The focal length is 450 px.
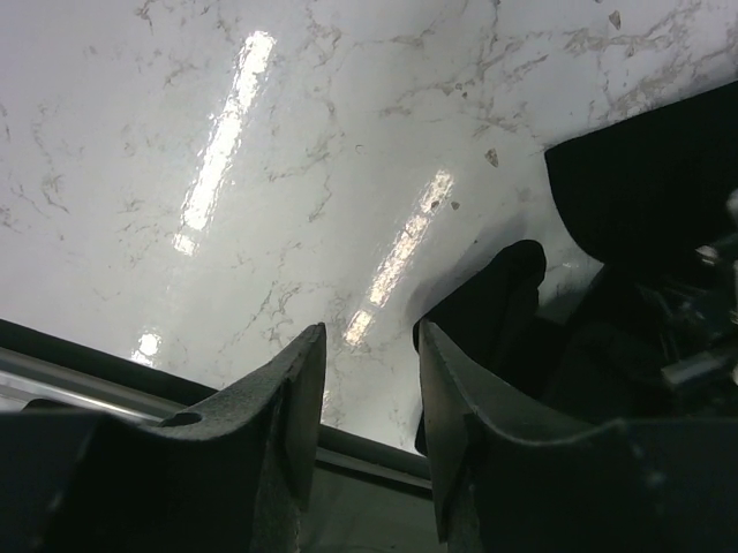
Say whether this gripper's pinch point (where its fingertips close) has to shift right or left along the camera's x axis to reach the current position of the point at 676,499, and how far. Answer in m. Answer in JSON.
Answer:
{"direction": "right", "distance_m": 0.022}

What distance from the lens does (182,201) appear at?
0.249m

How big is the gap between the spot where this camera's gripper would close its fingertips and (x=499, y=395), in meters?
0.066

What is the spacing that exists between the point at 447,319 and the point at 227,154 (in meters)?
0.161

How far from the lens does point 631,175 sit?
0.858 feet

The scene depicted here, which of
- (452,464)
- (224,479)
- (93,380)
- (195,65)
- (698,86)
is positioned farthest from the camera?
(93,380)

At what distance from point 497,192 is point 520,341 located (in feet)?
0.363

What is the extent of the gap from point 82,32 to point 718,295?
29.5 cm

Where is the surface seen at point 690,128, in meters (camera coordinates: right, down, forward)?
(0.175, -0.083, 0.249)

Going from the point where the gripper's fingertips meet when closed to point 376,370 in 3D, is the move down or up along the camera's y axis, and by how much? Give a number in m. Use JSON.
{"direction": "down", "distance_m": 0.045}

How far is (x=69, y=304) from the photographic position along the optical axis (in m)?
0.269

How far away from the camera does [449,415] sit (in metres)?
0.092

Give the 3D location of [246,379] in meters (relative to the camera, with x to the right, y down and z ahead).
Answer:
(-0.028, 0.022, 0.098)

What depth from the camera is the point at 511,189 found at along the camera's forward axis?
265 millimetres

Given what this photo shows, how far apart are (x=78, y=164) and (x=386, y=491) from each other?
0.314 metres

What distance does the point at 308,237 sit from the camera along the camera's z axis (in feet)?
0.871

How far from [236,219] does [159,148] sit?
54 mm

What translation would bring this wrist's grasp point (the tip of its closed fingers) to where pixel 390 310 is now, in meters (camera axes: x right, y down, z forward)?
(0.011, 0.003, 0.143)

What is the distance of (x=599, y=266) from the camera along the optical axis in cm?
29.4

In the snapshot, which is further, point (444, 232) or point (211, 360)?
point (211, 360)

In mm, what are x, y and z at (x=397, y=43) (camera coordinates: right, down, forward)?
(11, -118, 225)

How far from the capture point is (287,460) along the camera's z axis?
3.45 inches

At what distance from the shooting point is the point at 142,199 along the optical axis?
246mm

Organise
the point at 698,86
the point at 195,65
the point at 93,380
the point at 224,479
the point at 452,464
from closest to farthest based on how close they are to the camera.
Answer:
the point at 224,479, the point at 452,464, the point at 195,65, the point at 698,86, the point at 93,380

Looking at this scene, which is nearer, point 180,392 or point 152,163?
point 152,163

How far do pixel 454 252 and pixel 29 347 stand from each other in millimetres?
272
